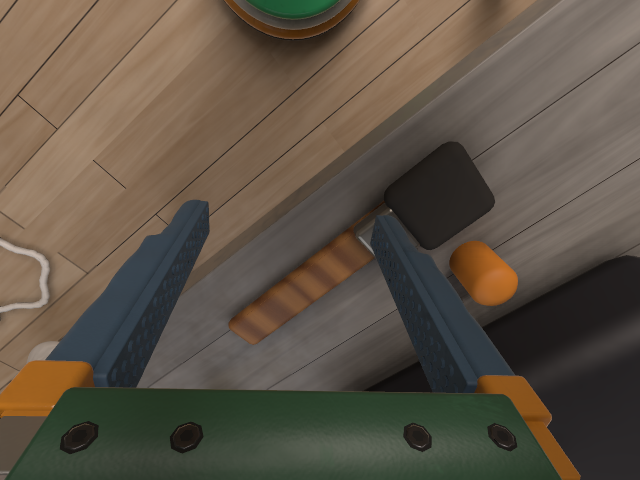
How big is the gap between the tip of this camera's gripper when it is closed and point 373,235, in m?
0.040

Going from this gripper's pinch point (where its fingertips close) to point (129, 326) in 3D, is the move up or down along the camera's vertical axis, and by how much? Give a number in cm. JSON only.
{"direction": "down", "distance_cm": 3.0}

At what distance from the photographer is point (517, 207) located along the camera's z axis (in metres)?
0.391

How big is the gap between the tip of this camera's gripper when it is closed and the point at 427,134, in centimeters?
23.7

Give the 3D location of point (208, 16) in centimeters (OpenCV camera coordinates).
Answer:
(-29.8, -59.7, 90.0)

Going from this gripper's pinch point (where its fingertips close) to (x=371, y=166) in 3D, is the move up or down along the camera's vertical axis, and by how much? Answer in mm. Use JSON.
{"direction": "up", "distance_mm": 69}

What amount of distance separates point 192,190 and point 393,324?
0.888 meters

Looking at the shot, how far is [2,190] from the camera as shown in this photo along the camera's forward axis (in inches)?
42.31

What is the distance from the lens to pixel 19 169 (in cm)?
104.8

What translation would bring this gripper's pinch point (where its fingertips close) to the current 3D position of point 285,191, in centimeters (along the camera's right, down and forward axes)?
(-10.4, -15.7, 97.9)

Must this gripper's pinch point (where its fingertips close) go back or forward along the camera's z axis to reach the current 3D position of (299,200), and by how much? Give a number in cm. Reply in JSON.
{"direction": "forward", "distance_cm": 20.7}

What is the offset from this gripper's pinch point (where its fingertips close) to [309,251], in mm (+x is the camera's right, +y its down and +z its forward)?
(1, 22, 231)

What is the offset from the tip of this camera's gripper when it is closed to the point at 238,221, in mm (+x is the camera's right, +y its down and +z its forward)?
(-274, -57, 1018)

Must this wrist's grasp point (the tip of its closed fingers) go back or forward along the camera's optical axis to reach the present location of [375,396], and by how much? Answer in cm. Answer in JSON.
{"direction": "back", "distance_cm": 10.6}

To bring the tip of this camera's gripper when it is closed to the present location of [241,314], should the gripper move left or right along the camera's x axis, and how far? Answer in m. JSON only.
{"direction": "left", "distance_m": 0.084}

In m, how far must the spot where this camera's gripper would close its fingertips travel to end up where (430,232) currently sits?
0.218

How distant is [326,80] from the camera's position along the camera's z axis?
99.5cm

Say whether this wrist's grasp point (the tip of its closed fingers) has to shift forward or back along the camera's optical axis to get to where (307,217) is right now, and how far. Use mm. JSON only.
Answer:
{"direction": "forward", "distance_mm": 210}

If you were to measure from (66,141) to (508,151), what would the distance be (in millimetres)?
1190

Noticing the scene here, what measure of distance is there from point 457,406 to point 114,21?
46.22 inches
